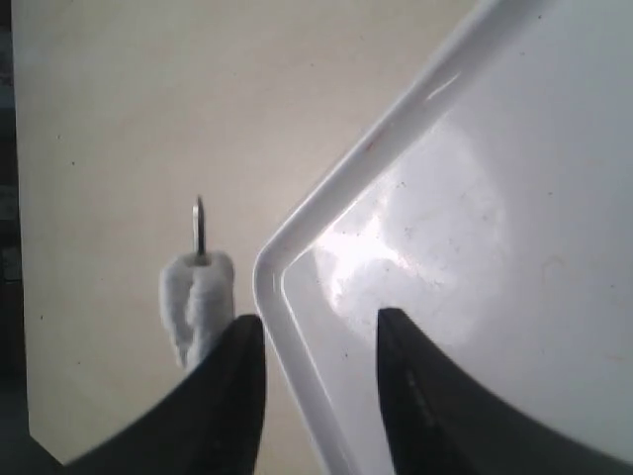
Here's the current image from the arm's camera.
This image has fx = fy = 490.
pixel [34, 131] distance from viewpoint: 66.0 centimetres
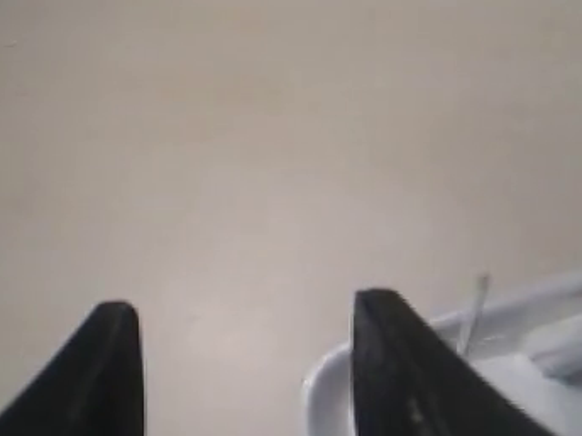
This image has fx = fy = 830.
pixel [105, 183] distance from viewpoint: 51.1 centimetres
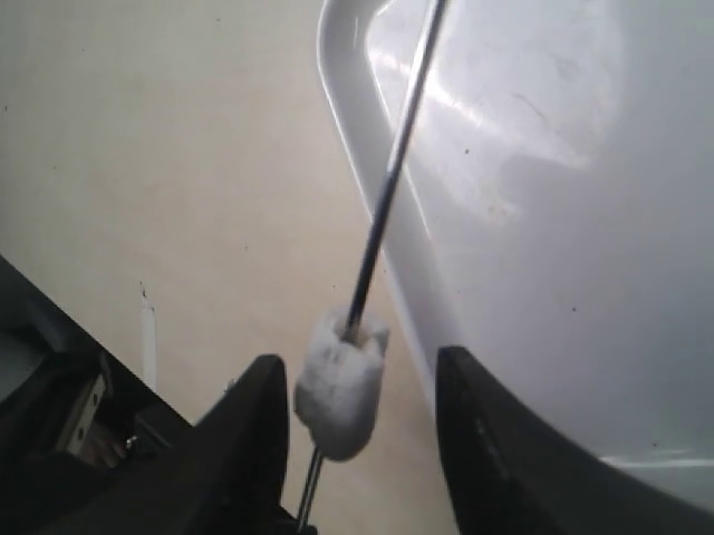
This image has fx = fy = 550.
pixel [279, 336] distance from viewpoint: 27.5 centimetres
